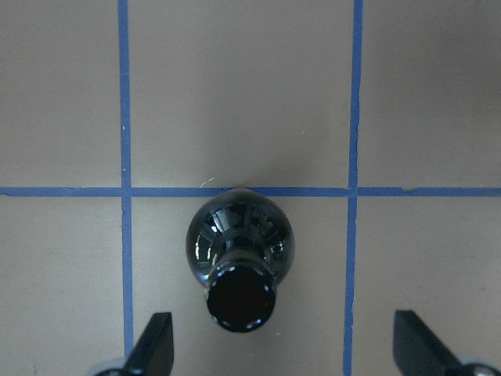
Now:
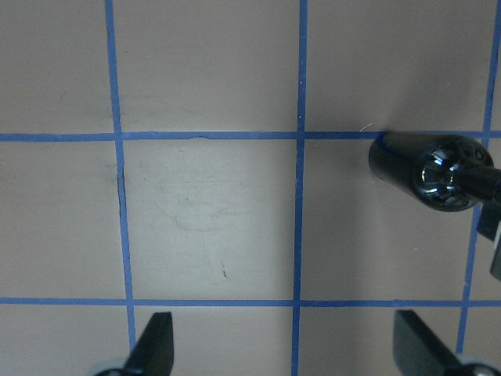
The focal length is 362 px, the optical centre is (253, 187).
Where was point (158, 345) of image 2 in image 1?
on the gripper
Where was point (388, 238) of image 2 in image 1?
hidden
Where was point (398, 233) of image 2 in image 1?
hidden
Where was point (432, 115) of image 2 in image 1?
[286, 168]
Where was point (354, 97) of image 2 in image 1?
[190, 146]
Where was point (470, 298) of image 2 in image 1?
out of view
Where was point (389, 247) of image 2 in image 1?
hidden
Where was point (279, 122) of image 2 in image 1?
[98, 176]
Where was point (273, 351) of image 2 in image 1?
out of view
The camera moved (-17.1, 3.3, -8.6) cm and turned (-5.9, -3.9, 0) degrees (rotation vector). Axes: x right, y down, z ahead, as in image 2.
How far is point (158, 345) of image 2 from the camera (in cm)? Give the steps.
Same point in image 1: it moves with the camera, so can't triangulate
Depth: about 12.5 cm
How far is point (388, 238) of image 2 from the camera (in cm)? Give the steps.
Same point in image 1: hidden, so can't triangulate
Depth: about 50.2 cm
